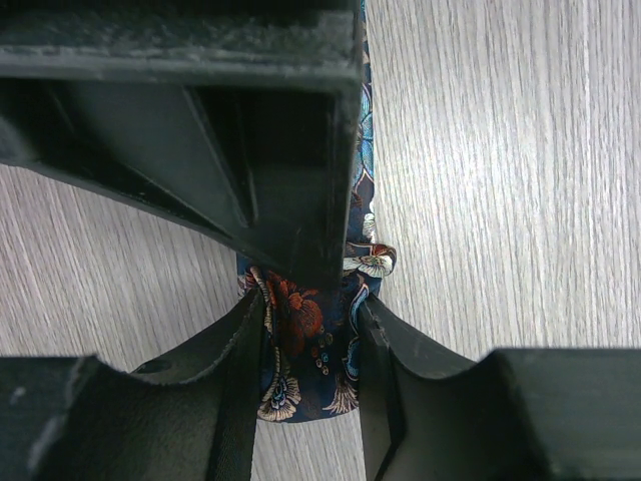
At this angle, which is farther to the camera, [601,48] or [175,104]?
[601,48]

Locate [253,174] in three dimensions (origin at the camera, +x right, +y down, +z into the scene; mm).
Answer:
(-14, -14, 81)

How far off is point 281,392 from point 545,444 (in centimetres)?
11.4

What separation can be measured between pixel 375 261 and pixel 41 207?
14.4 centimetres

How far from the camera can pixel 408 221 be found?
0.163 meters

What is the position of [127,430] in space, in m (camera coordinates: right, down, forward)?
(-0.020, 0.019, 0.040)

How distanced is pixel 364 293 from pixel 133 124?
0.281 ft

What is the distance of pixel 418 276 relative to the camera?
0.548 ft

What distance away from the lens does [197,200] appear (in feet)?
0.294

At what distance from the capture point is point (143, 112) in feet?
0.232

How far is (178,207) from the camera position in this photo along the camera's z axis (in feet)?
0.296

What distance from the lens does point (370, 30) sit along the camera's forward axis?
5.88 inches

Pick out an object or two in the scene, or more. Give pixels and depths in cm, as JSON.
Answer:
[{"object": "roll", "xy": [300, 320], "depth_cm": 13.2}]

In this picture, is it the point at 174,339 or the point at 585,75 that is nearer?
the point at 585,75

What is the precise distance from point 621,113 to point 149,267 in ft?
0.663

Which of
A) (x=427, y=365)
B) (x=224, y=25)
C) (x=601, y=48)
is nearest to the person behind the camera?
(x=224, y=25)

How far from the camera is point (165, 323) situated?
17.5 cm

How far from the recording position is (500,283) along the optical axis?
16.6 centimetres
